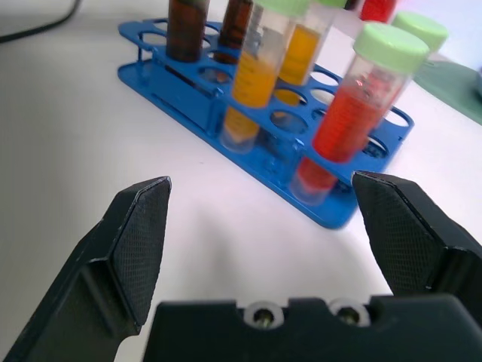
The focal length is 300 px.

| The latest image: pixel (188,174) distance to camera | 210 mm |
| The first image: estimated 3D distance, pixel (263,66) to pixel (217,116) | 53 mm |
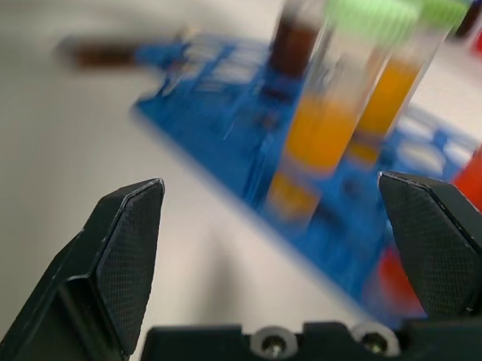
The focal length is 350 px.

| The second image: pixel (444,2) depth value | 158 mm |
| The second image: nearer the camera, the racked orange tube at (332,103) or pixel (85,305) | pixel (85,305) |
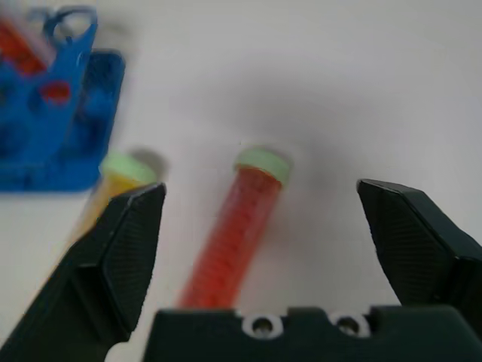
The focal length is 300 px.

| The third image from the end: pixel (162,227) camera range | 96 mm |
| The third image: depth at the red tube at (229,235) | 166 mm |
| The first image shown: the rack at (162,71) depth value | 228 mm |
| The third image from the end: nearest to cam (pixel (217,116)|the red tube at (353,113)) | the red tube at (353,113) |
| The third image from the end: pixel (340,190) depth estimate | 233 mm |
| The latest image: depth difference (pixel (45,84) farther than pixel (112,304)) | 127 mm |
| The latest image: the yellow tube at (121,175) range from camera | 183 mm |
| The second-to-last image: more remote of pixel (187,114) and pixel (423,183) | pixel (187,114) |
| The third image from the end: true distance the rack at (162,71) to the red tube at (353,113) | 144 mm |
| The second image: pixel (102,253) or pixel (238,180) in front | pixel (102,253) |
